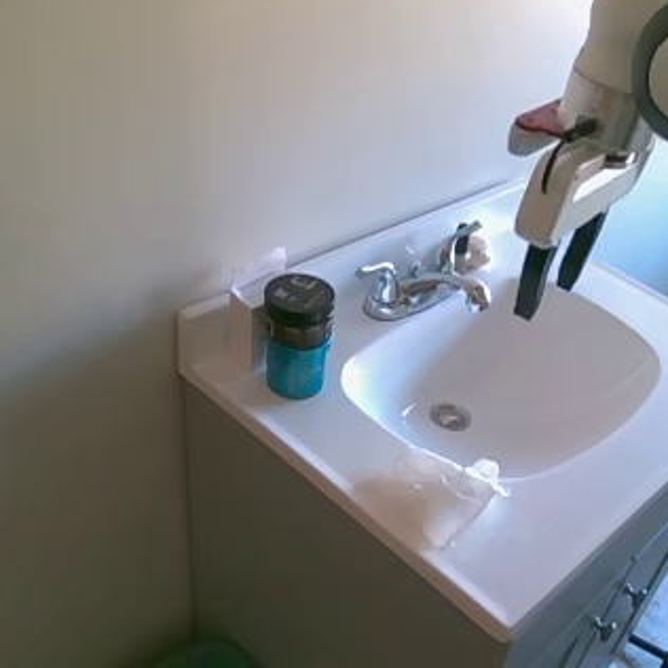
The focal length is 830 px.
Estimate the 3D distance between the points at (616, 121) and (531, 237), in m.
0.112
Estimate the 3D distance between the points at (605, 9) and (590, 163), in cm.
11.3
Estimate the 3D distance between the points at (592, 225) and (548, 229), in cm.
14.6
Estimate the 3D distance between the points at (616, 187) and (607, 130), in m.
0.101
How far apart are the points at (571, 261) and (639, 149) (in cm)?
16.2
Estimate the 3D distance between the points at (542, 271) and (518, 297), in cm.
4.2
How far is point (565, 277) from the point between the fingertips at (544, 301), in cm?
4.1
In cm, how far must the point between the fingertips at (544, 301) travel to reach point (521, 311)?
4.9
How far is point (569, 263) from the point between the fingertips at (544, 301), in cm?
4.9
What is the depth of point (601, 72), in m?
0.659
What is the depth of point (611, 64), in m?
0.653
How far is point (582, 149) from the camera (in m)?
0.688
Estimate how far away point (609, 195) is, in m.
0.769
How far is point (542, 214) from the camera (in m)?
0.682
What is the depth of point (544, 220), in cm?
68.4
